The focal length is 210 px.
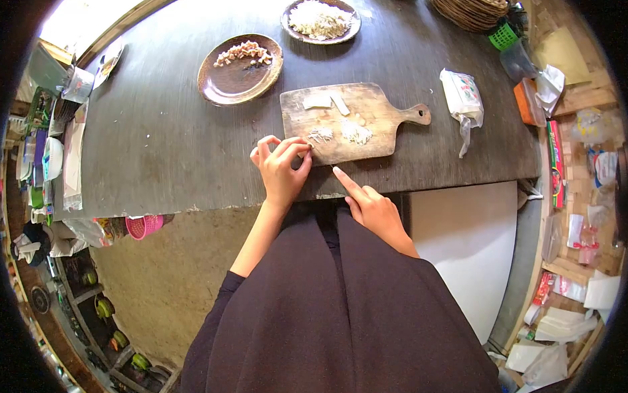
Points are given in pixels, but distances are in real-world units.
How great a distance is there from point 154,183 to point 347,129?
461 millimetres

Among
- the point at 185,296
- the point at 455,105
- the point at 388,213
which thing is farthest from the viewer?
the point at 185,296

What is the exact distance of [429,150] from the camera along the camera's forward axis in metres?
0.403

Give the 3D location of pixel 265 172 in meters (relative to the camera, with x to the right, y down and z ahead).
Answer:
(-0.083, -0.041, 0.347)

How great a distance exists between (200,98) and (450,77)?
1.924ft

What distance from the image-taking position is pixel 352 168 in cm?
40.0

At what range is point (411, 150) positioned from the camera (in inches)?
15.73

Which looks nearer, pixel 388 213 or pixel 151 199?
pixel 388 213

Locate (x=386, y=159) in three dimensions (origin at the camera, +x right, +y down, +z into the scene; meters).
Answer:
(0.149, -0.075, 0.401)

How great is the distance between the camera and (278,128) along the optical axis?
0.390 meters

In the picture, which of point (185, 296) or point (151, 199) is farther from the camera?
point (185, 296)

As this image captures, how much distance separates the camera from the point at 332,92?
0.374 m

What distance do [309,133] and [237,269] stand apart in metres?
0.293

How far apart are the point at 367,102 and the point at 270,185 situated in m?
0.253

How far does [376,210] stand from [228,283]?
0.304m

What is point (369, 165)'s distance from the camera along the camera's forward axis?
402mm

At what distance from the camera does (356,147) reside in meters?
0.383

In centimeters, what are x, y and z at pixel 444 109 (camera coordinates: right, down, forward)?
(31.7, -21.0, 39.6)

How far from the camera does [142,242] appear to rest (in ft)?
4.419

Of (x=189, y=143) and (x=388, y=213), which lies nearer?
(x=388, y=213)

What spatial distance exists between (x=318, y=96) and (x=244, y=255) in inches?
13.34

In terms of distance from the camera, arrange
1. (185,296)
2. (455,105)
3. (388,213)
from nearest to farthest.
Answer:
1. (388,213)
2. (455,105)
3. (185,296)

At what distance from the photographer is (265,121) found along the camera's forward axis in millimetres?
389
